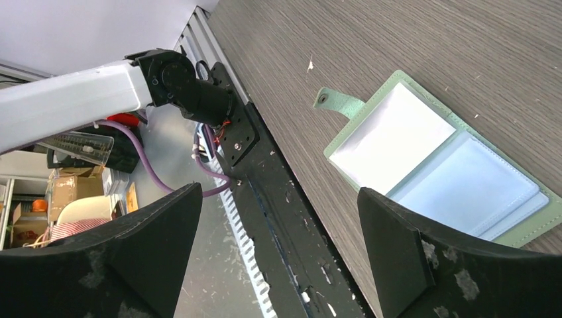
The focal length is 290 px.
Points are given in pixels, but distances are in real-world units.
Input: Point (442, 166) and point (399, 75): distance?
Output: 8.5 cm
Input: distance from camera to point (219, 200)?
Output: 44.5 cm
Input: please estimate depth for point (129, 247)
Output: 8.3 cm
